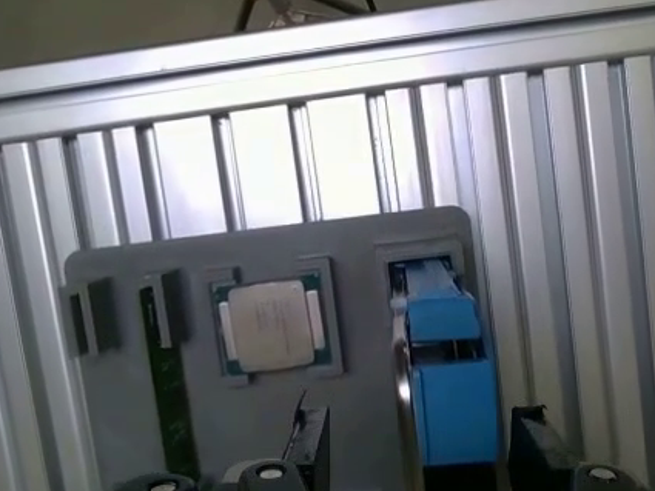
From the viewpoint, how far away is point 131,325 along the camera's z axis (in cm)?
31.1

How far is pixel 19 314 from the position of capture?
32.7 centimetres

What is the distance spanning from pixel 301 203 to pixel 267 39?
8.4 centimetres

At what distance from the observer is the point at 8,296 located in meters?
0.33

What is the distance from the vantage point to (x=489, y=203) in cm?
30.2

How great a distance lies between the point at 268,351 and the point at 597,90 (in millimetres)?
207

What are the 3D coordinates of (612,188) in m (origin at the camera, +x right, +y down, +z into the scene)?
(0.143, -0.029, 0.297)

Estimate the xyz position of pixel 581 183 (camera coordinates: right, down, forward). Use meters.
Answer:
(0.128, -0.031, 0.298)

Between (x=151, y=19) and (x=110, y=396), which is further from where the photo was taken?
(x=151, y=19)

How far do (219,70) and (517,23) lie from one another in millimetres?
151

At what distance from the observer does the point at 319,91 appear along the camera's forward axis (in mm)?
306

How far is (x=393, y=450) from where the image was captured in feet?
1.00

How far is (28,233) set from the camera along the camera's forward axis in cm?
32.4

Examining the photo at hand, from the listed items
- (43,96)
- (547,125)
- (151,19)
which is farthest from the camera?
(151,19)

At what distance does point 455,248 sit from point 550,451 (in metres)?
0.17

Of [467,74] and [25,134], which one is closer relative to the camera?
[467,74]

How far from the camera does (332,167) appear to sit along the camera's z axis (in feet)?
1.01
